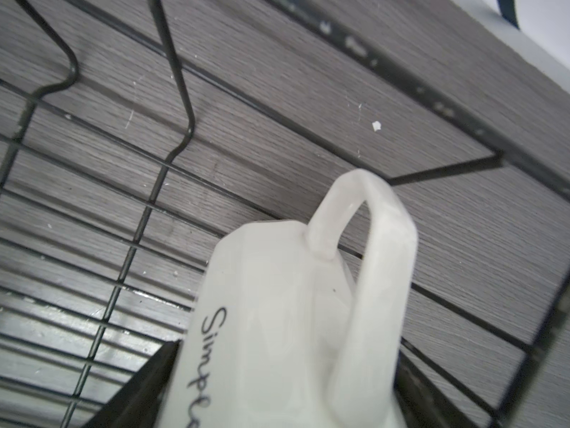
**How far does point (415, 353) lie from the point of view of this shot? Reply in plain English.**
In camera coordinates, point (415, 353) has a depth of 22.6 cm.

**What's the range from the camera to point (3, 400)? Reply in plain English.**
Point (3, 400) is at a depth of 16.1 cm.

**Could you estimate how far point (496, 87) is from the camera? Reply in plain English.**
The distance from the camera to point (496, 87) is 21.2 cm.

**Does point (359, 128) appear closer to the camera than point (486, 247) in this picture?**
yes

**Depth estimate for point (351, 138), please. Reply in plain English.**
The camera sees point (351, 138) at a depth of 19.0 cm.

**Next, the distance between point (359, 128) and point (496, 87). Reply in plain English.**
Between point (359, 128) and point (496, 87), the distance is 13.0 cm.

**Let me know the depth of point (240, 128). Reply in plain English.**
The distance from the camera to point (240, 128) is 17.2 cm.

